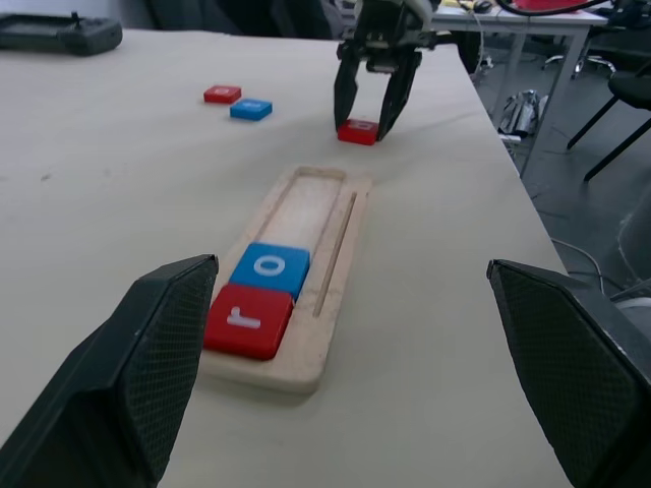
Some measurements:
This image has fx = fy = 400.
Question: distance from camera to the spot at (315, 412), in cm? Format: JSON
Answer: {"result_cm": 13.5}

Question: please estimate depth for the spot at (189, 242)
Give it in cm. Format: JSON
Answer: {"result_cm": 20.9}

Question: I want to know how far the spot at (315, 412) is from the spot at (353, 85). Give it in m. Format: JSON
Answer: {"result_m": 0.267}

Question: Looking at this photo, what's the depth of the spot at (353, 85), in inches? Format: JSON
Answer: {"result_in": 12.8}

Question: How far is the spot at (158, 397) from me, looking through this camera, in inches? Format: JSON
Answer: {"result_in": 2.6}

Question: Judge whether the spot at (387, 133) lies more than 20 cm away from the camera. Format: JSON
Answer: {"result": true}

